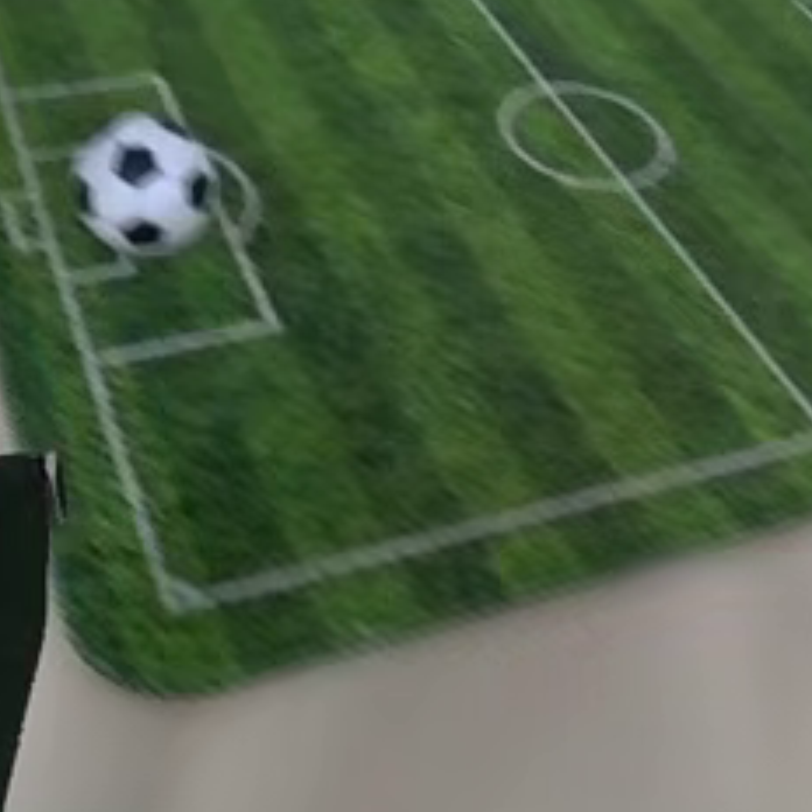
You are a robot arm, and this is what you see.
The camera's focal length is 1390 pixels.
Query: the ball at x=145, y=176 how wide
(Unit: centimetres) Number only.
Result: 2.2
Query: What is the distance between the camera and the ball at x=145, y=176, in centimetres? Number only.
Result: 22.7
